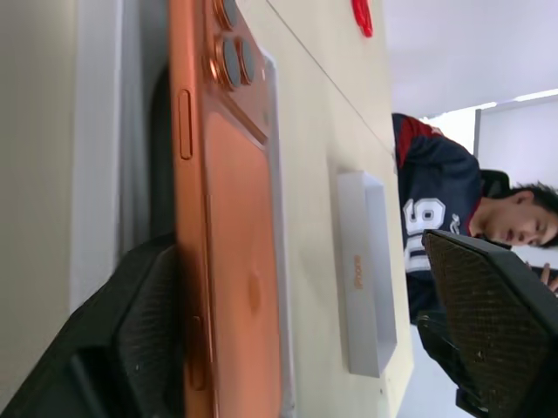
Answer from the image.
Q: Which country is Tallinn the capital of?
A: Tallinn is the capital of Estonia.
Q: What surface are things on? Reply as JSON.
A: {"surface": "pale tabletop"}
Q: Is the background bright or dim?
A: The background is bright, with a light on overhead.
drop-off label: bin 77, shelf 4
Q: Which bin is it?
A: It is bin 77.
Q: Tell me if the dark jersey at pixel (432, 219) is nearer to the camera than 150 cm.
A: yes
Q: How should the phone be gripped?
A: Grip it gently by its side edges, keeping clear of the camera lenses.
